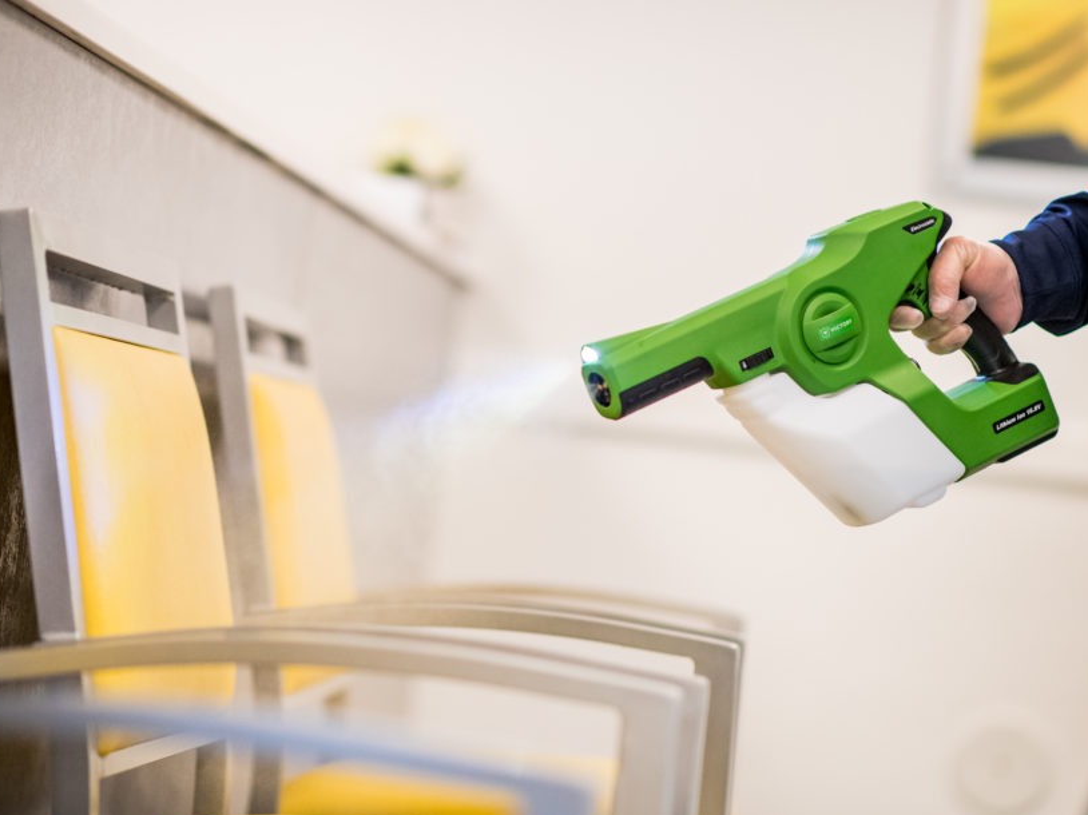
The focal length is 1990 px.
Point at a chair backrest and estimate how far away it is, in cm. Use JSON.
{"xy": [111, 449], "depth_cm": 162.4}
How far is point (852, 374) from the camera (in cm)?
164.5
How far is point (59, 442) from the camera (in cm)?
155.5
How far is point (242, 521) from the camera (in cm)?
199.5
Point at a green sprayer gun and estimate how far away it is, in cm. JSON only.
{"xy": [841, 372], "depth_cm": 164.0}
